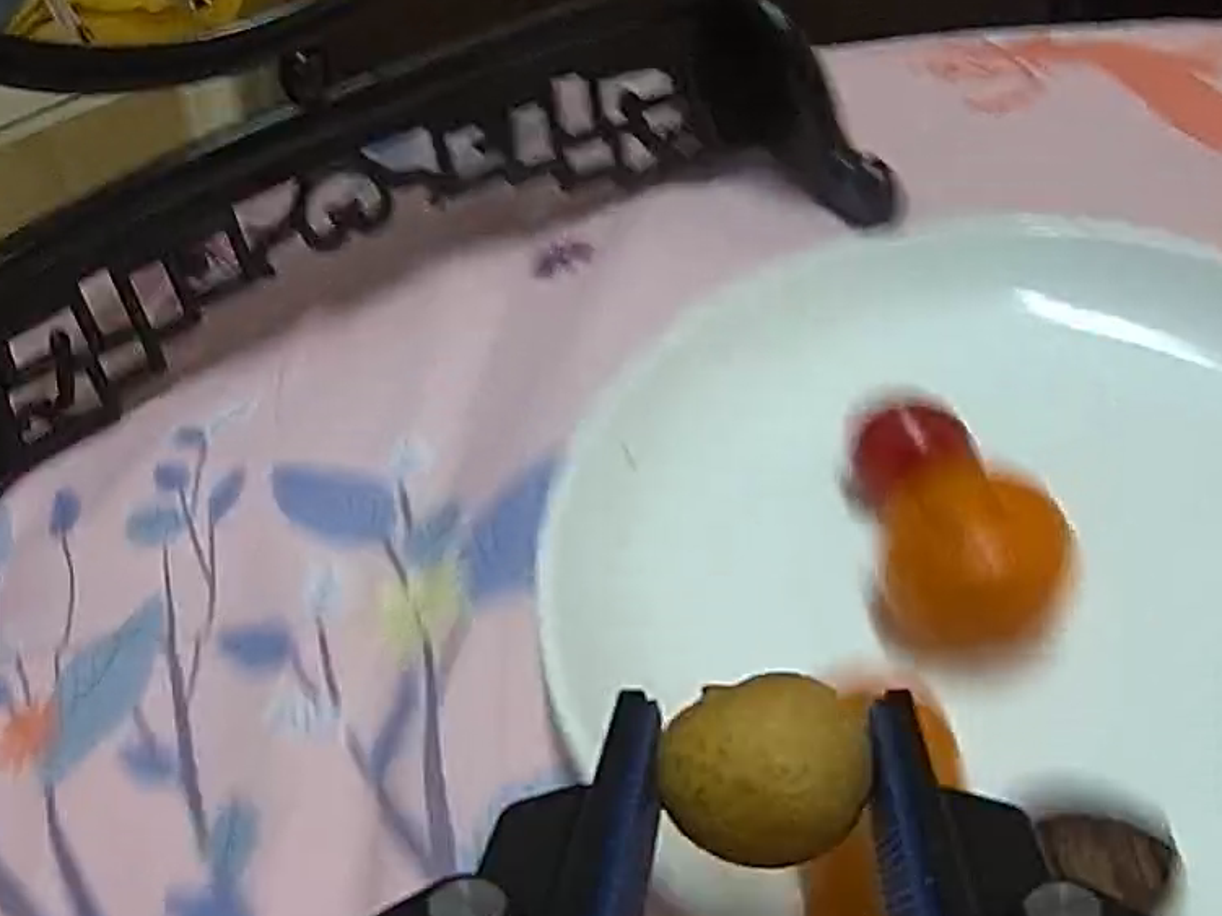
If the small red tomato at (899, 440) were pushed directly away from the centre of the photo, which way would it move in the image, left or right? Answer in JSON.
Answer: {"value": "right"}
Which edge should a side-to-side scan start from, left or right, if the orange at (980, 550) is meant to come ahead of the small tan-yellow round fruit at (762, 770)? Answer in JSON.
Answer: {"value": "right"}
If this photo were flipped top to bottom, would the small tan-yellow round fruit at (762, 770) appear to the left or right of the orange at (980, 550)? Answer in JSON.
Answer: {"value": "left"}
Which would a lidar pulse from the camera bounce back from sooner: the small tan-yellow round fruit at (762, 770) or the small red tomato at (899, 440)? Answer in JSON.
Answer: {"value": "the small tan-yellow round fruit"}
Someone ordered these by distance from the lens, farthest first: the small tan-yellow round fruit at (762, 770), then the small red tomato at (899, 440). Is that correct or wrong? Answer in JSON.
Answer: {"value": "wrong"}
